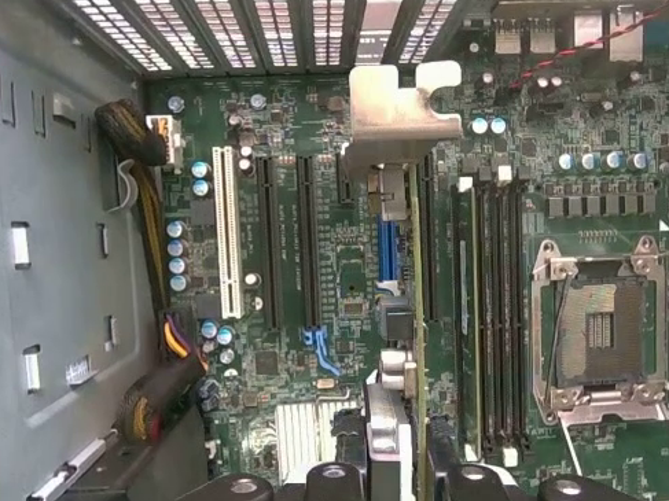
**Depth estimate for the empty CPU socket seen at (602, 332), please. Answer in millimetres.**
288

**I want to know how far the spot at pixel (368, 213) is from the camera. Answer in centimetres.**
28.6

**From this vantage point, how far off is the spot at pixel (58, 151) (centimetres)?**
19.5

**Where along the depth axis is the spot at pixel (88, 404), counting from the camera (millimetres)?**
204

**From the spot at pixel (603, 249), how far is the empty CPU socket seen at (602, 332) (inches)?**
1.8

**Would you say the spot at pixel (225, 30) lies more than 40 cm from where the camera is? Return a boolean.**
false

